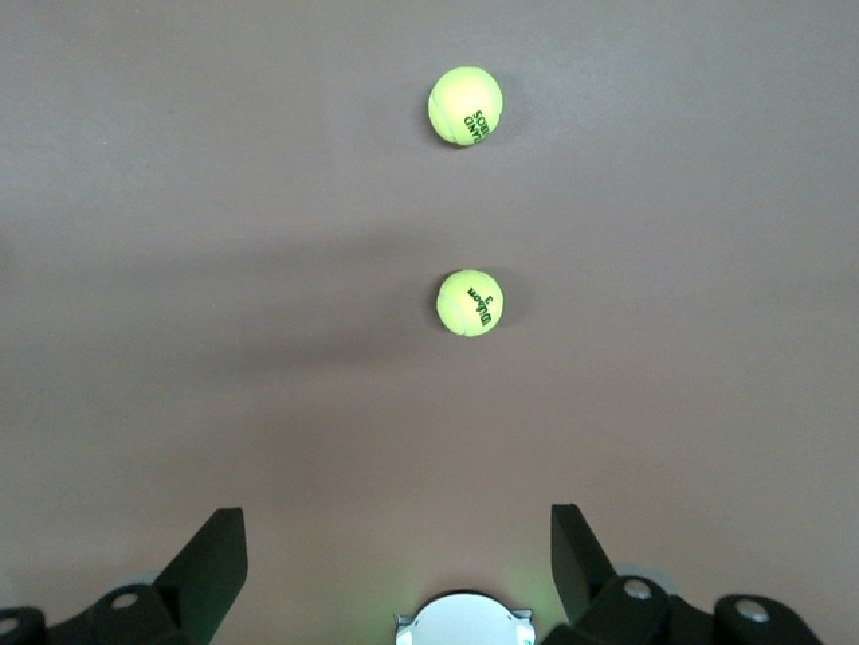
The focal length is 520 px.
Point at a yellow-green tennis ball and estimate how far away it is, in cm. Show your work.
Pixel: (466, 104)
Opposite edges: (437, 133), (492, 78)
Size in pixels = √((492 − 437)² + (133 − 78)²) = 78 px
Real size ≈ 6.8 cm
Depth = focal length × real size / size in pixels = 520 × 6.8 / 78 = 45.3 cm
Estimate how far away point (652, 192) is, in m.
0.533
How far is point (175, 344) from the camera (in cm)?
59.1
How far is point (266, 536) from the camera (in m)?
0.667
